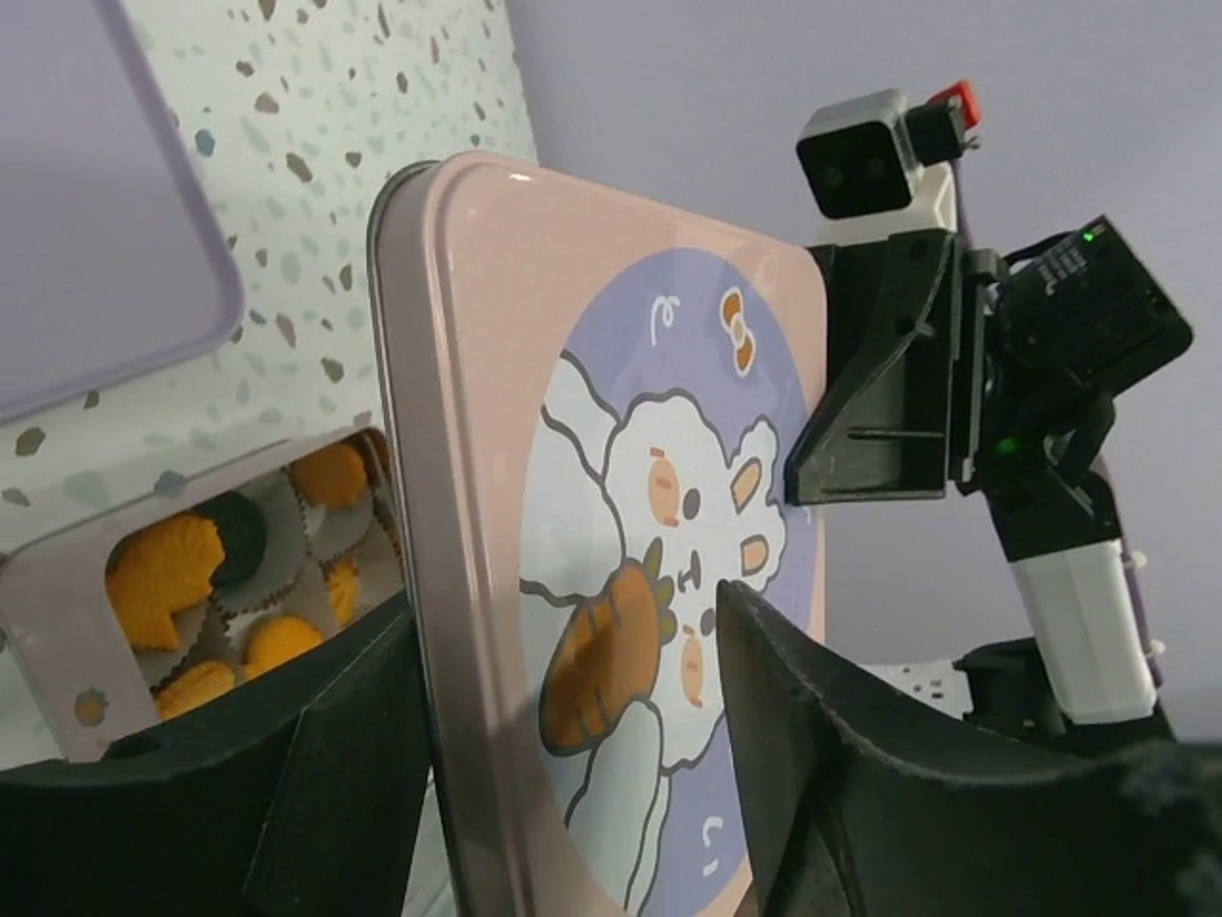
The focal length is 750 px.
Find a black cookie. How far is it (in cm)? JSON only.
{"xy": [239, 524], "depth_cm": 35.7}
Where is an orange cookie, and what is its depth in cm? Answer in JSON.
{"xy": [163, 572], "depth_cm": 30.2}
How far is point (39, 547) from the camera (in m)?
0.28
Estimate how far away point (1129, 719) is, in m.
0.48
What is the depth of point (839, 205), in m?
0.32
